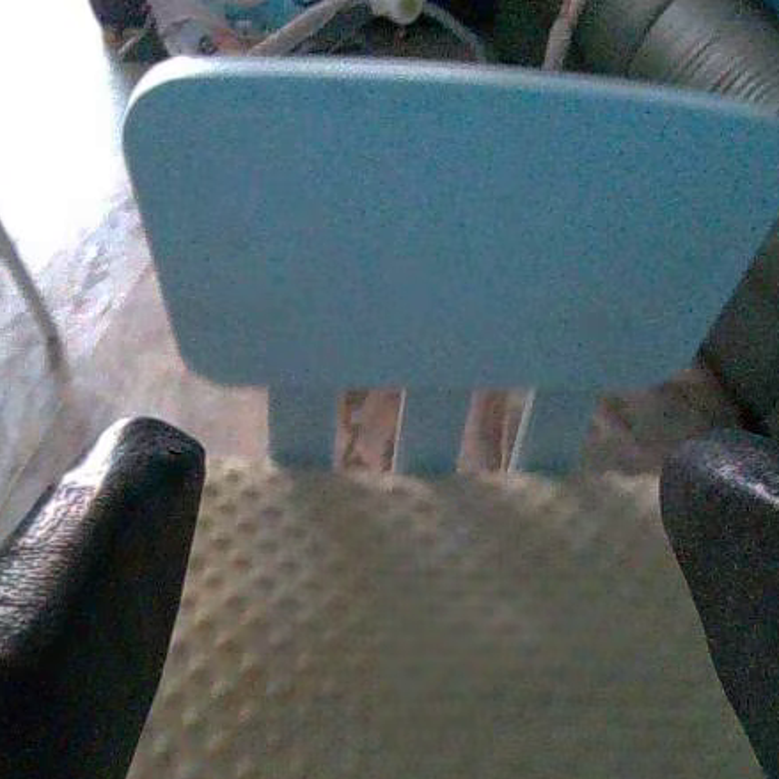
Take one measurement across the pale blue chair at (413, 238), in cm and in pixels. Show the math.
Physical span: about 35.2 cm
Edge pixels: (135, 196), (735, 287)
Span in pixels = sqrt((735 - 135)^2 + (287 - 196)^2) = 607 px
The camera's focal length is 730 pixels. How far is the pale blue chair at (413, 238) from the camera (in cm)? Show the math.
Depth = focal length * physical span / span in pixels = 730 * 35.2 / 607 = 42.3 cm
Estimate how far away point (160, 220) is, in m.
0.371
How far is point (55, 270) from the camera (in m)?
1.133
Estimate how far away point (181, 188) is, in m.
0.362
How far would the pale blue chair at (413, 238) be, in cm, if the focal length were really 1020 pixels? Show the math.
Depth = focal length * physical span / span in pixels = 1020 * 35.2 / 607 = 59.1 cm
